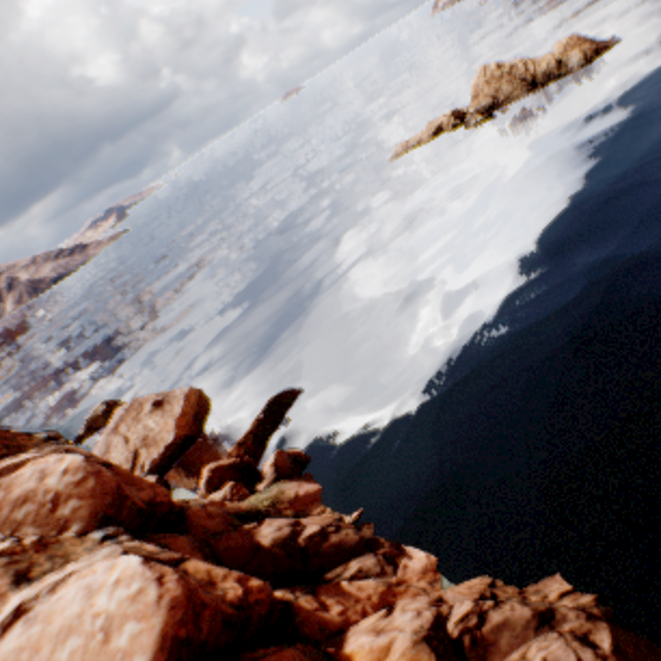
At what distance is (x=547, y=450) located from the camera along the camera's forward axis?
43.3ft

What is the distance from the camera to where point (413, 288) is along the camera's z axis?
25.8 m

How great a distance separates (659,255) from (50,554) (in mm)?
14570

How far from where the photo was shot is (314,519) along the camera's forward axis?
15202 mm

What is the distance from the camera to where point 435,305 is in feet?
75.9

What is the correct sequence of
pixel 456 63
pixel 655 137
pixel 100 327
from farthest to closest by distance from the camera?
pixel 456 63
pixel 100 327
pixel 655 137

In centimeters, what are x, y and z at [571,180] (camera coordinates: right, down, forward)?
(911, -568, 2512)

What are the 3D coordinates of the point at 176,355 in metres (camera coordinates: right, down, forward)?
(-7.96, 1.43, 39.77)

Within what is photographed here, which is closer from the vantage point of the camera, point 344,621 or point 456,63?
point 344,621

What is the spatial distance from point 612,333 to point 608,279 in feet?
8.86

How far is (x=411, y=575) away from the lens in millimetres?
12279

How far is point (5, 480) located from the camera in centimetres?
1303

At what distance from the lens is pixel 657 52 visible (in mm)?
32530

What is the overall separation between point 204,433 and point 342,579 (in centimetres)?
1478

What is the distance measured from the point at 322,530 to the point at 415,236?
1975 cm

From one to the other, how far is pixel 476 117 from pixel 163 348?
77.3 feet

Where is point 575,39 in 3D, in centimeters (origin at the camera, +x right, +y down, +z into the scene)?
(1502, -1773, 4096)

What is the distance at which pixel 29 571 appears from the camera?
401 inches

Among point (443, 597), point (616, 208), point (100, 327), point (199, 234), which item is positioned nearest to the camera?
point (443, 597)

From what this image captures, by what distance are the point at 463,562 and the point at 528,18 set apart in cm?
7654

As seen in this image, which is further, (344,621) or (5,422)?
(5,422)

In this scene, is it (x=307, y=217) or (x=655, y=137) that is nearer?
(x=655, y=137)

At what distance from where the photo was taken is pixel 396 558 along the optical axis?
13.0 m
